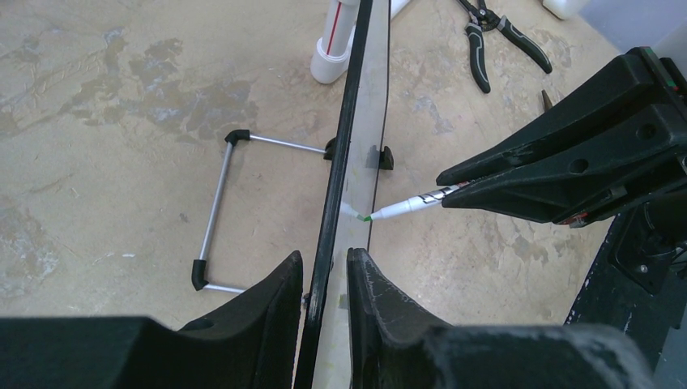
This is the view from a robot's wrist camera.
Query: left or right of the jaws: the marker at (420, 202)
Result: right
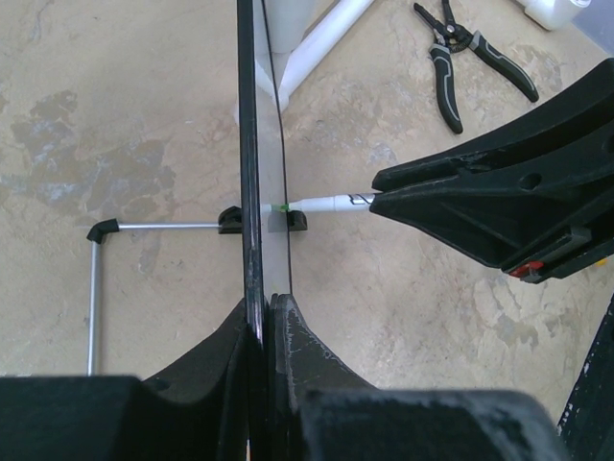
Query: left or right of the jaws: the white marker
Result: right
